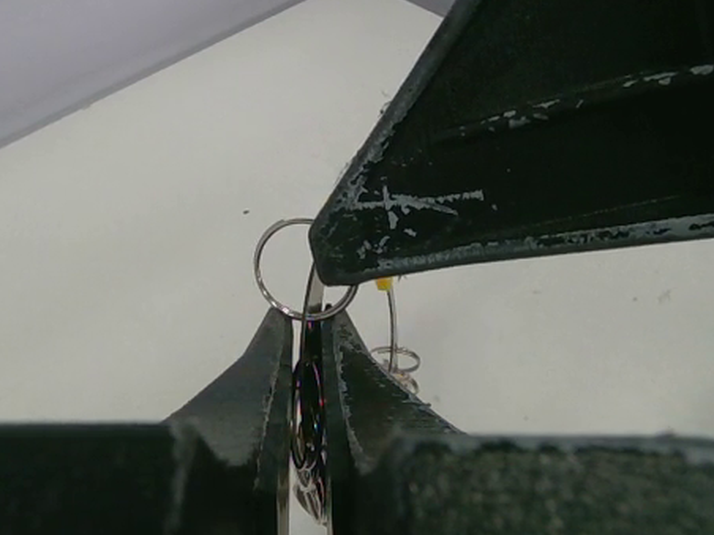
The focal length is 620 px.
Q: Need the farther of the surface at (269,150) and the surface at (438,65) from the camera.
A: The surface at (269,150)
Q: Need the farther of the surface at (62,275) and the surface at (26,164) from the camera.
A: The surface at (26,164)
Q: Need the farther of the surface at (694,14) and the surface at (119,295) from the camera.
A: The surface at (119,295)
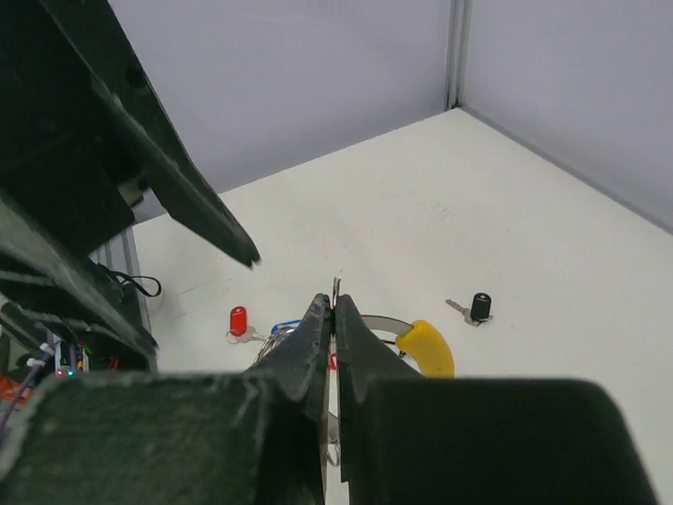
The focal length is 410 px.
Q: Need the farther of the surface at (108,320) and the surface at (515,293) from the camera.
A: The surface at (515,293)
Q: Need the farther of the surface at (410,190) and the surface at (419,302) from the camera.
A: The surface at (410,190)
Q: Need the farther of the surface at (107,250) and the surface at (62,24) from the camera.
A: The surface at (107,250)
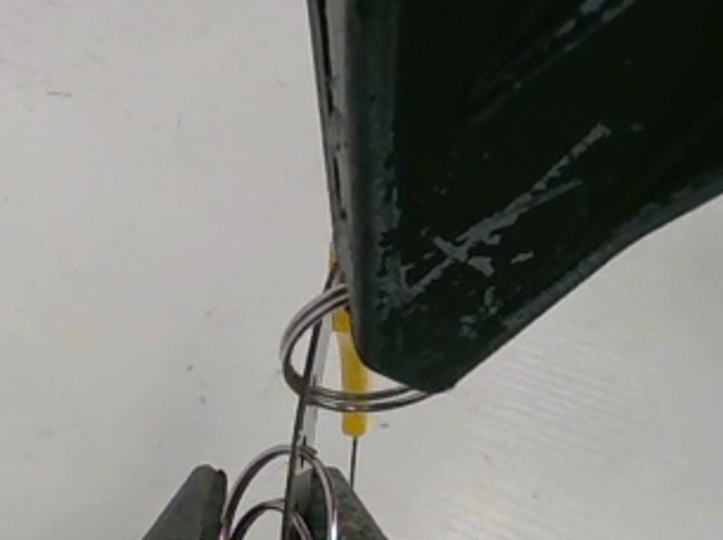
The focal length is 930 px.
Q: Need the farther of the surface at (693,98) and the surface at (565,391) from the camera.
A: The surface at (565,391)
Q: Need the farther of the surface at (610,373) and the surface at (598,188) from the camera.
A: The surface at (610,373)
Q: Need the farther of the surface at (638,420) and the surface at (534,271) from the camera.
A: The surface at (638,420)
